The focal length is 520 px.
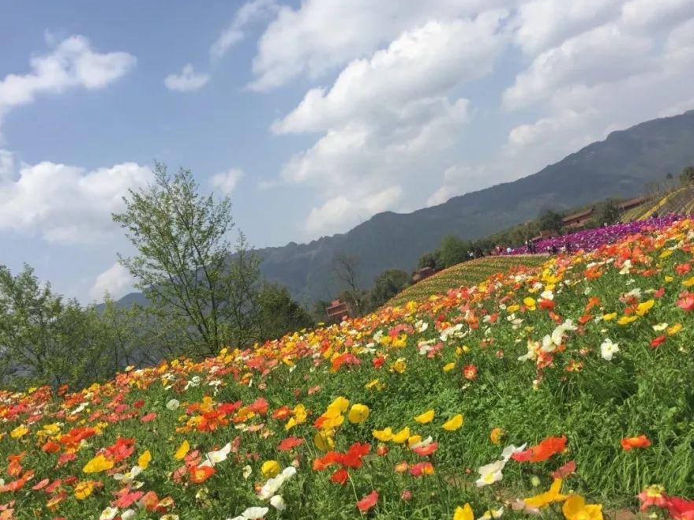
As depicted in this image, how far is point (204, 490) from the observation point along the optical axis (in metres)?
3.37

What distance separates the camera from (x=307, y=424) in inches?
200

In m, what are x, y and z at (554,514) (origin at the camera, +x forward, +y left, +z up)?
(2.31, -0.95, -1.16)

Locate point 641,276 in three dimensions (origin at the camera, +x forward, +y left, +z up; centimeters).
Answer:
(596, -345, -20)

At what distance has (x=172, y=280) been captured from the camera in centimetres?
2455

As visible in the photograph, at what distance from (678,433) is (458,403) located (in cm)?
178

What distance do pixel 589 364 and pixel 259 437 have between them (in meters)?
2.68

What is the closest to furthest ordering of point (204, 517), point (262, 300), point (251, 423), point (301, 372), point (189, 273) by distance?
point (204, 517) → point (251, 423) → point (301, 372) → point (189, 273) → point (262, 300)

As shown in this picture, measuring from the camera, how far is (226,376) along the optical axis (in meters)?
7.76

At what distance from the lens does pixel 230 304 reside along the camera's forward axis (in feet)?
88.8

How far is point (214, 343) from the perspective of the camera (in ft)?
81.1

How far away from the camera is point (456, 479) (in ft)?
11.8

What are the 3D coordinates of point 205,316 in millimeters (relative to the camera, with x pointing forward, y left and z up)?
(25603, 6936, -2774)

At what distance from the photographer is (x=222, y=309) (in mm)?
26258

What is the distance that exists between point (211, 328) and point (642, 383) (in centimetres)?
2356

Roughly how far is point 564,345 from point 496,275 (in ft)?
21.5

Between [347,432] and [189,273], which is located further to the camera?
[189,273]

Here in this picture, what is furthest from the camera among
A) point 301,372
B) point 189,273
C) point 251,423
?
point 189,273

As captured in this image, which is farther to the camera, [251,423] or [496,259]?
[496,259]

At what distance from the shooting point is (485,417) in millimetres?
4217

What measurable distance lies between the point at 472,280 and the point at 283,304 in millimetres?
23603

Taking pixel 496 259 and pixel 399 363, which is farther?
pixel 496 259

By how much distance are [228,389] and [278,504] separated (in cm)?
426
